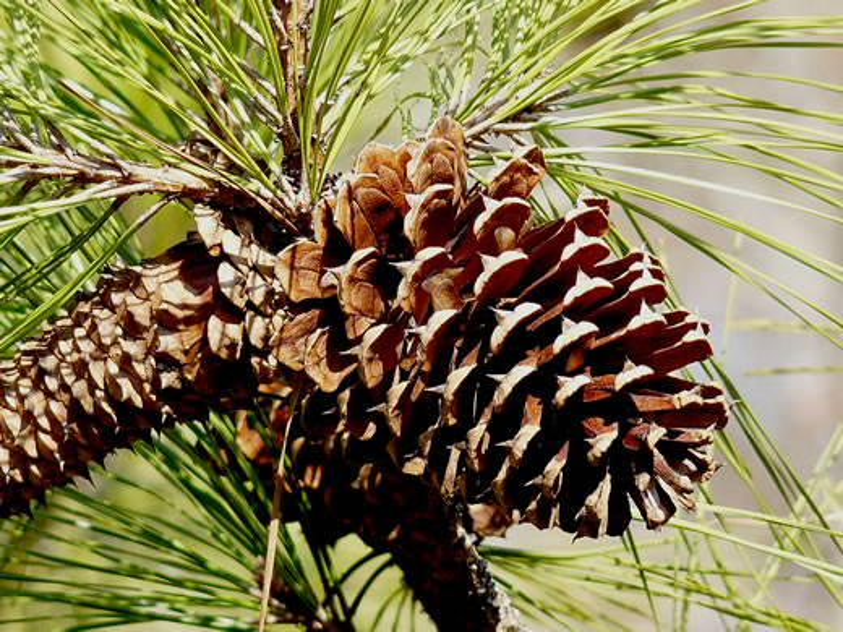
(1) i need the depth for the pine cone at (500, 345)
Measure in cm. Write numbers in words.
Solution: thirty-five centimetres
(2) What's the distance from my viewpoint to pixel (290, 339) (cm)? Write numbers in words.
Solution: thirty-six centimetres
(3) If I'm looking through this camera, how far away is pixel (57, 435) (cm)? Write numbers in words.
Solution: thirty-eight centimetres
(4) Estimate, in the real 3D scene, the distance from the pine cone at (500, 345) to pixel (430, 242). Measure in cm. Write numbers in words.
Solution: three centimetres
